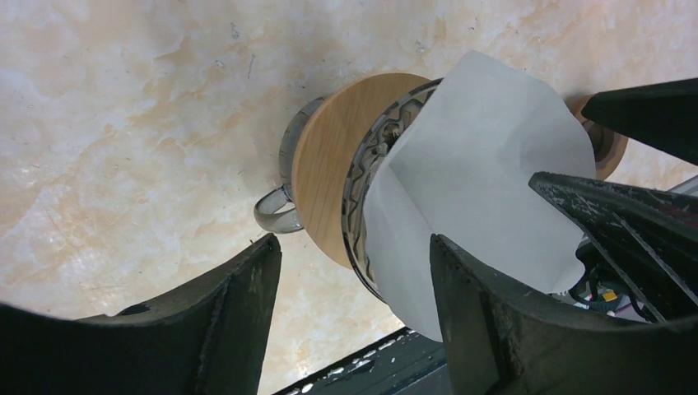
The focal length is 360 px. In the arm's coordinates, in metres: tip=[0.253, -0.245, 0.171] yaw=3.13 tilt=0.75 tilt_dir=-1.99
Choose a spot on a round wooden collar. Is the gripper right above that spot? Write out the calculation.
Round wooden collar: pixel (329, 177)
Where the gripper would land: (354, 243)
Error right in the image: about 0.005 m (as if seen from straight overhead; perspective puts the point's pixel left of the landing spot)
Error up in the image: about 0.021 m
Image right, in the arm's axes = (cos(yaw), sin(yaw)) = (cos(3.13), sin(3.13)) = (-1.000, 0.012)
Image up, in the arm's axes = (-sin(yaw), cos(yaw)) = (-0.012, -1.000)
Move = error right * image right + error up * image up = 0.005 * (-1.000, 0.012) + 0.021 * (-0.012, -1.000) = (-0.005, -0.021) m
Target = tip + move = (0.253, -0.245) + (-0.005, -0.021) = (0.248, -0.266) m
Distance to move = sqrt((-0.005)^2 + (-0.021)^2) = 0.022 m
Lined up (within 0.02 m)? 0.022 >= 0.02, so no
